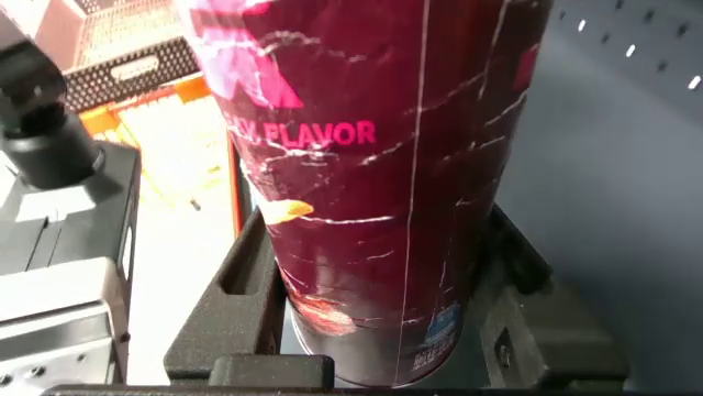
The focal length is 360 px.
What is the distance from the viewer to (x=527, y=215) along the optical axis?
0.711 feet

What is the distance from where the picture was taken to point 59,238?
35.0 centimetres

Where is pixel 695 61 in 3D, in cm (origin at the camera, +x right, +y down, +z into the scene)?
(22.2, -8.7, 22.8)

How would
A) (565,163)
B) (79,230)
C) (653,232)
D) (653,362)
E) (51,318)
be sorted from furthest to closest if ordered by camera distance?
1. (79,230)
2. (51,318)
3. (565,163)
4. (653,232)
5. (653,362)

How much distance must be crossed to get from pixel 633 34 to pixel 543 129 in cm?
9.6

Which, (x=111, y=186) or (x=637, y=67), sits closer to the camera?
(x=637, y=67)

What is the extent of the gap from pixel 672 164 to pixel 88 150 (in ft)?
1.751

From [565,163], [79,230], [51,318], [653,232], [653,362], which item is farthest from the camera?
[79,230]

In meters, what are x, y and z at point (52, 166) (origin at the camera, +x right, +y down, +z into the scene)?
(-0.308, -0.032, 0.372)

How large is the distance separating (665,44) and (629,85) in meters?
0.034

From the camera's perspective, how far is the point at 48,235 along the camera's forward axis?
13.74 inches

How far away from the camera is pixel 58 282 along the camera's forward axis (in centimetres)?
31.6

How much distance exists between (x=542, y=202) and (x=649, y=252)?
0.058 meters

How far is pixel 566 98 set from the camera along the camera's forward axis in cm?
28.5

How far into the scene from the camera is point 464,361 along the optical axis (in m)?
0.167

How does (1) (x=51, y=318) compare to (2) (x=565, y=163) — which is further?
(1) (x=51, y=318)

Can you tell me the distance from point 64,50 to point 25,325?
689mm

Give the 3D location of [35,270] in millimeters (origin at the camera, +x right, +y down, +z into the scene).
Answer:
(-280, 65, 320)

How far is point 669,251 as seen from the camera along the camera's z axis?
191mm

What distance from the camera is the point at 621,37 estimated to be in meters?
0.271

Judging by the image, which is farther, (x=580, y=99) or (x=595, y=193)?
(x=580, y=99)

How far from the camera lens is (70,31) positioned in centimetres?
80.5

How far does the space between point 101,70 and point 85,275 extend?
1.239 ft
